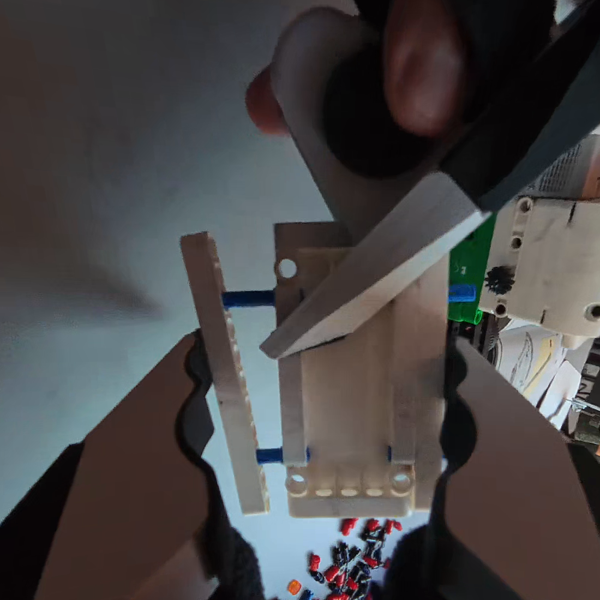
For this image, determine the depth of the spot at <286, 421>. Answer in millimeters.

approximately 125 millimeters

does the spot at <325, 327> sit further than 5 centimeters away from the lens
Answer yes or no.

yes

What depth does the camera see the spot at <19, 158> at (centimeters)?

approximately 12.2 centimeters

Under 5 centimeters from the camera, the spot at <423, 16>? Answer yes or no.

no

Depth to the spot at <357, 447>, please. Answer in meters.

approximately 0.127 meters

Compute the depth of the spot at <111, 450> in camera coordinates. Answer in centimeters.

approximately 8.7 centimeters

